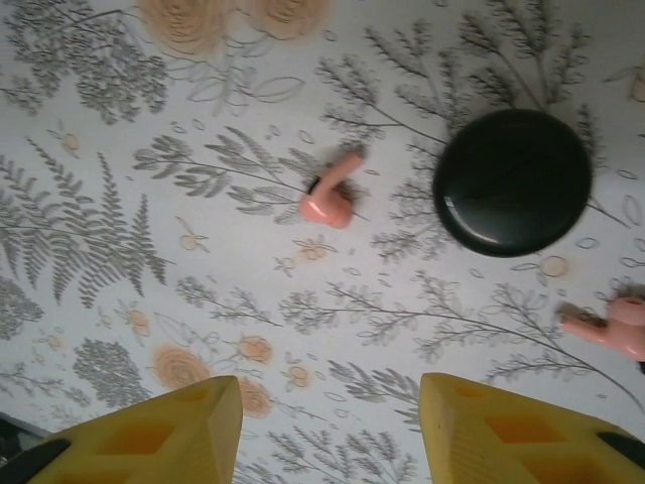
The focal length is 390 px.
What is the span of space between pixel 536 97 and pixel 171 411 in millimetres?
138

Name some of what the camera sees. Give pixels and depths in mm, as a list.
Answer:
- worktop [232, 262]: 190 mm
- pink earbud [332, 198]: 151 mm

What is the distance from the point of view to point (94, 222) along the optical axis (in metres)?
0.205

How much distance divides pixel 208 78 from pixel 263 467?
0.228 meters

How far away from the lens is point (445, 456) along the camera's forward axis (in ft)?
0.248

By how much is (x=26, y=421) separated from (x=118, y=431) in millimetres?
334

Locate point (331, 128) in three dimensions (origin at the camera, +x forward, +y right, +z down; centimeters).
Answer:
(15.1, 0.2, -4.3)

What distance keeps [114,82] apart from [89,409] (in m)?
0.232

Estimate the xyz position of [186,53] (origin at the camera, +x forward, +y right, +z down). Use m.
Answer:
(0.155, -0.055, -0.075)

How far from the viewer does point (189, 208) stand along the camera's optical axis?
18.4 centimetres

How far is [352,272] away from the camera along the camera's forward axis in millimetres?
174

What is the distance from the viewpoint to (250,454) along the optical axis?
0.246 meters

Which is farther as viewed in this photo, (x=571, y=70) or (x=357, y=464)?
(x=357, y=464)

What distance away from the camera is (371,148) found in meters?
0.150

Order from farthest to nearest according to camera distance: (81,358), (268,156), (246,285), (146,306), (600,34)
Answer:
(81,358)
(146,306)
(246,285)
(268,156)
(600,34)

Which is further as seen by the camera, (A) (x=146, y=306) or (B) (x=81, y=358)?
(B) (x=81, y=358)

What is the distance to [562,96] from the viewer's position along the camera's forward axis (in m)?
0.126

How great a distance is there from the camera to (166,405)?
75mm
